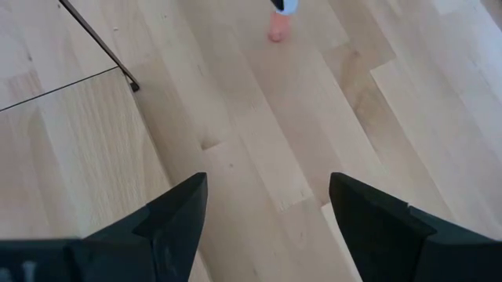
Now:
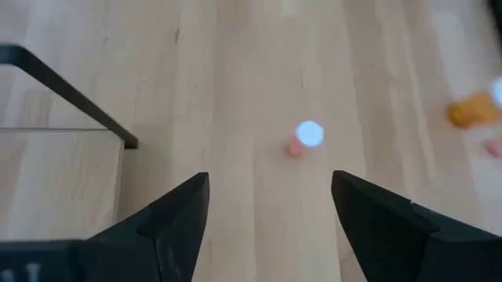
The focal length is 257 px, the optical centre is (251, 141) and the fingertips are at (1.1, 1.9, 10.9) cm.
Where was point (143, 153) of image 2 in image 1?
[149, 93]
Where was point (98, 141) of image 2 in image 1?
[106, 84]
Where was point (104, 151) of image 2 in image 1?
[117, 96]
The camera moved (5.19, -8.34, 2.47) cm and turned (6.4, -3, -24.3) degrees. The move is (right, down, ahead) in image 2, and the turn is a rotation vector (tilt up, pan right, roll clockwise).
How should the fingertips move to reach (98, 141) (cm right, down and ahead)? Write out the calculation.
Same point in image 1: (106, 84)
Lens distortion: small
With the camera's turn undone = (106, 84) rotated by (-6.4, 3, 24.3) degrees = (155, 65)
Shift in y = 65 - 141 = -76 px
Pixels from centre = 65 - 141 = -76 px
Depth = (focal length · move down - pixels from centre · move ahead) / shift = (257 · (-8.34) - (-76) · 2.47) / (-76) = (-2143.38 - (-187.72)) / (-76) = -1955.66 / (-76) = 25.7 cm
Right of the camera ≈ -15.5 cm
Down from the camera ≈ 0.0 cm
From the fingertips = (right, down, depth) - fingertips = (-15.5, 0.0, 25.7) - (1.1, 1.9, 10.9) = (-16.6, -1.9, 14.8) cm
Would the fingertips close on that exact spot? no
